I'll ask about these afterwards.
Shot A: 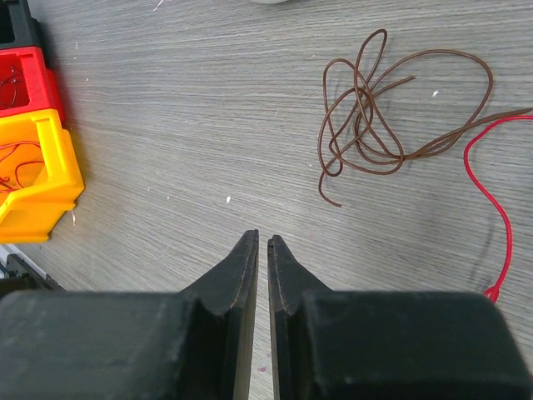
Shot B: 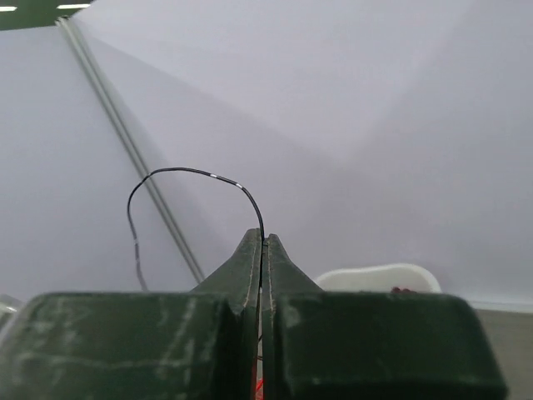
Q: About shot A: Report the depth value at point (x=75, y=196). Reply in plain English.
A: Estimated at 16.8in.
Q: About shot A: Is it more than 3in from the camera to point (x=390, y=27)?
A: Yes
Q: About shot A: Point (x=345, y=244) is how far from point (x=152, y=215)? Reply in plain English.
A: Estimated: 8.3in.
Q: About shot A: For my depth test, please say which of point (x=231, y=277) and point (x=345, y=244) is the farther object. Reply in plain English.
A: It's point (x=345, y=244).
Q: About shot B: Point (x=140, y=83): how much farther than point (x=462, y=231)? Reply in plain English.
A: Estimated 6.8in.
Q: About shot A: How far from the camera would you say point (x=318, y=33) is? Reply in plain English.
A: 9.4in.
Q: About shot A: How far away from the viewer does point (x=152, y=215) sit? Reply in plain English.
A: Around 13.4in.
